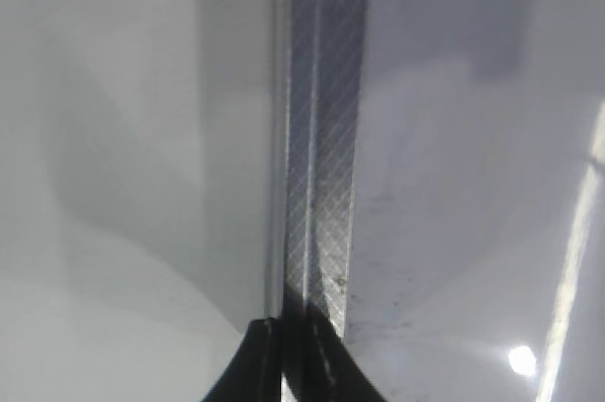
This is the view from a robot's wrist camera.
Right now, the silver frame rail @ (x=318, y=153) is 5.3 centimeters from the gripper tips.
